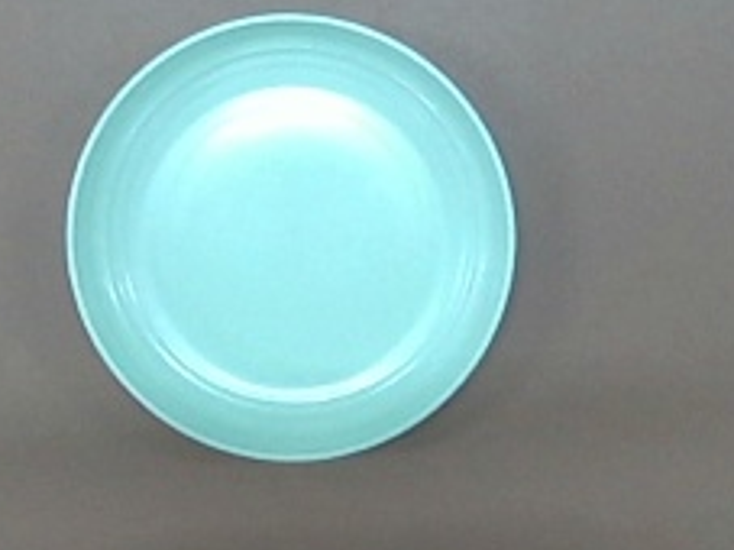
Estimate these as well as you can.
Q1. I'm wondering whether the plate @ (292, 241) is less wide than 400 mm.
A1. yes

